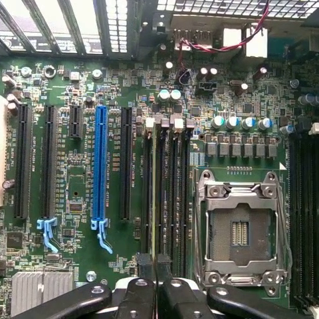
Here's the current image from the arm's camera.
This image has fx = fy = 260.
The z-distance from the camera to the ram @ x=155, y=192 is 8 inches.
The camera is separated from point x=6, y=166 by 8 inches.
In the real scene, the ram @ x=155, y=192 and the CPU socket @ x=239, y=229 are separated by 3 inches, point to point.
The CPU socket @ x=239, y=229 is at a depth of 9 inches.
Measured from the camera, point x=189, y=218 is 9 inches away.
The estimated distance from point x=202, y=21 to point x=297, y=307 is 9 inches.
